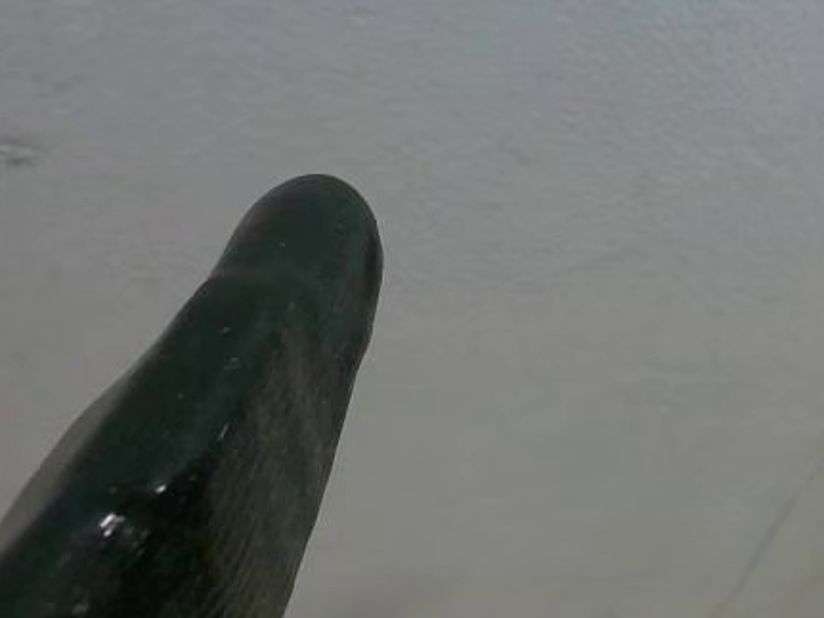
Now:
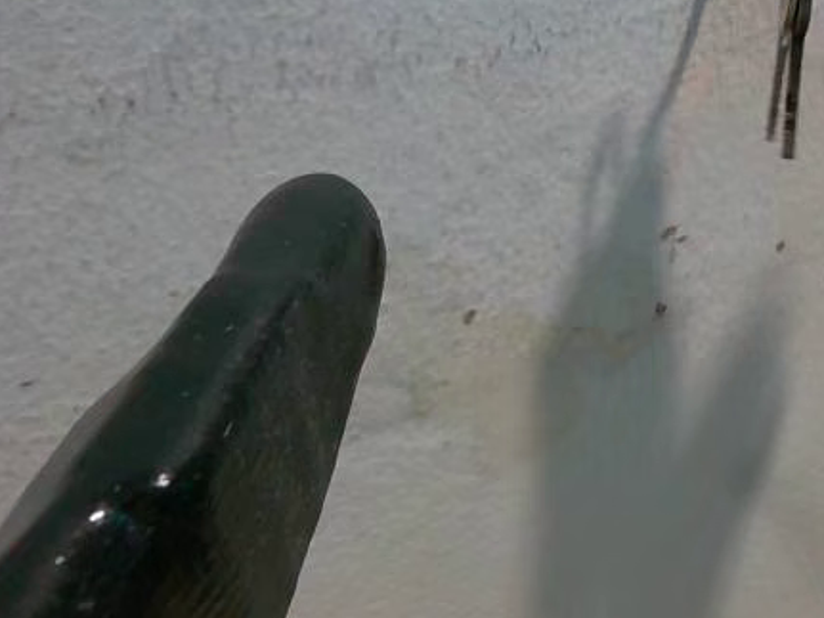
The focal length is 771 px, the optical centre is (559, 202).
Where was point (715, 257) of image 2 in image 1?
out of view
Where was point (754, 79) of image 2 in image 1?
out of view
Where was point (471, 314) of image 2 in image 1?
out of view
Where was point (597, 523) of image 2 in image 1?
[726, 65]
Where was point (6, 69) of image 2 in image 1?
out of view
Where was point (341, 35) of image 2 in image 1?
out of view
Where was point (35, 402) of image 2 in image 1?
out of view
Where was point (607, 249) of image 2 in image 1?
out of view
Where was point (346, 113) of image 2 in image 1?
out of view
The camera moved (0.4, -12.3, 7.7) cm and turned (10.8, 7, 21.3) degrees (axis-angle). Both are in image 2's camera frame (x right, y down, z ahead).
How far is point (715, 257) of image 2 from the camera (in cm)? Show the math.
Match in image 1: out of view, so can't triangulate
Depth by eye ≈ 25.6 cm
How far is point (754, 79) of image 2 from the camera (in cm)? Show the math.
Match in image 1: out of view, so can't triangulate
Depth by eye ≈ 24.0 cm
